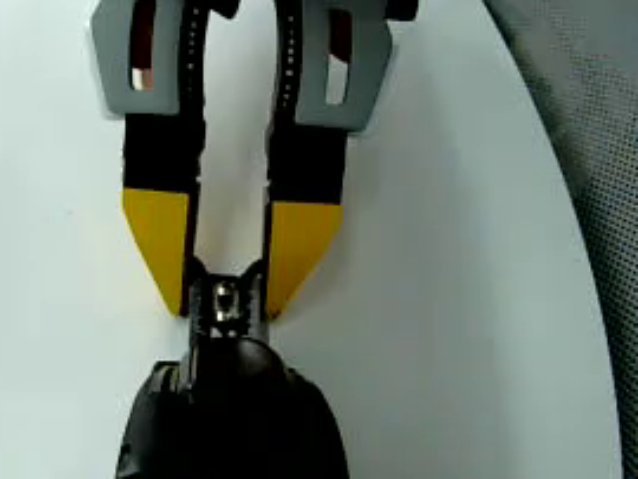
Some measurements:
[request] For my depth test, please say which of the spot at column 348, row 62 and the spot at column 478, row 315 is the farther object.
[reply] spot at column 478, row 315
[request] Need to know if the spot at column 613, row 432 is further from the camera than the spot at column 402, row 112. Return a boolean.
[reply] False
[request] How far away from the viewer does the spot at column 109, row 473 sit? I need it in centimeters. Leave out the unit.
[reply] 14.1
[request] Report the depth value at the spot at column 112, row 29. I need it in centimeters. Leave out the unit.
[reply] 12.7
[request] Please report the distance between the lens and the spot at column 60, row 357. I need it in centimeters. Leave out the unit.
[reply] 15.5
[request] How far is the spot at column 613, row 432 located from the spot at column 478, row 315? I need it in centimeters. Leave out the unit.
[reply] 8.8
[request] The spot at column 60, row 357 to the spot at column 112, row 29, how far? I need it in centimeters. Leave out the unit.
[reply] 11.1
